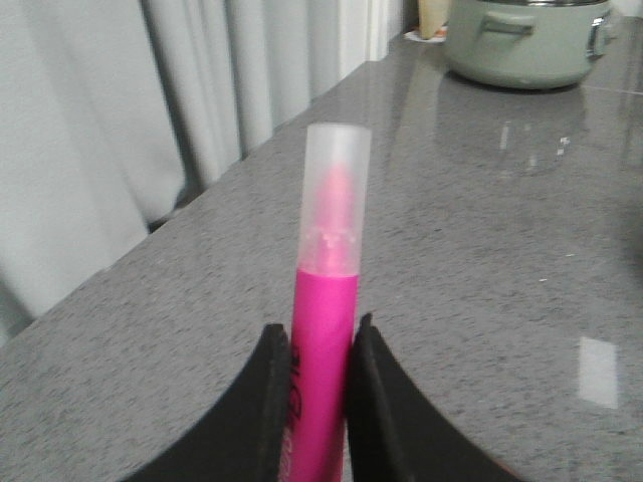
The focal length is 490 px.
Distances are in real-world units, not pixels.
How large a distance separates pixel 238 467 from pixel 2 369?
1.238 feet

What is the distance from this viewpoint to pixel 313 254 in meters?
0.10

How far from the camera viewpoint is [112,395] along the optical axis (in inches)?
13.47

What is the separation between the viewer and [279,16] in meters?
0.66

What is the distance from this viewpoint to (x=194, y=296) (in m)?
0.42

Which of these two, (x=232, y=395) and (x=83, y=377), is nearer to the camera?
(x=232, y=395)

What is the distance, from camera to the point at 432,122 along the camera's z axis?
0.73 metres

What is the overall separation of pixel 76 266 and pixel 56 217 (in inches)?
2.11

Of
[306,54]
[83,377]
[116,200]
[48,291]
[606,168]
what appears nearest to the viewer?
[83,377]

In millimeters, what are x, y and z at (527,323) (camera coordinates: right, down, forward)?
(163, 82, 396)

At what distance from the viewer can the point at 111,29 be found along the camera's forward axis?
17.01 inches

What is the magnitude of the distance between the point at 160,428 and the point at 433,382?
18.6cm

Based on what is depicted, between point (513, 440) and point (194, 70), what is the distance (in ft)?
1.42

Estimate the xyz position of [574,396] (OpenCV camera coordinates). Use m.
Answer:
(0.171, 0.119, 0.340)

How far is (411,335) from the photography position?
1.264 ft

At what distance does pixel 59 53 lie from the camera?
350mm

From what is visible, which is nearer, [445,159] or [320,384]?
[320,384]

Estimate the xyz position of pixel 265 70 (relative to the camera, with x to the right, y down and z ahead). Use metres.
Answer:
(-0.072, -0.191, 0.630)

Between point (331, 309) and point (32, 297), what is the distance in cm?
37.8

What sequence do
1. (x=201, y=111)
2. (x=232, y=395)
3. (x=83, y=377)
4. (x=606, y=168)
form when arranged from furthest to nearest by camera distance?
(x=606, y=168)
(x=201, y=111)
(x=83, y=377)
(x=232, y=395)

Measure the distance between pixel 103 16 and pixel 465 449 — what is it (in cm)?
45.6

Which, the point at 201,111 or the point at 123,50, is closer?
the point at 123,50

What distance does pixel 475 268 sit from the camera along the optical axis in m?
0.45
